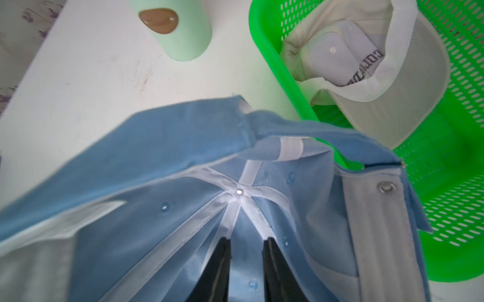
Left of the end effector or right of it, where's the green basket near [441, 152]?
right
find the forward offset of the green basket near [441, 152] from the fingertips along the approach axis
16.4 cm
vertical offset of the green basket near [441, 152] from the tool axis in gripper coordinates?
2.8 cm down
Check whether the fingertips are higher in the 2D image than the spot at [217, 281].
yes
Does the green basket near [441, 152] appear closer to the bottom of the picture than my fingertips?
no
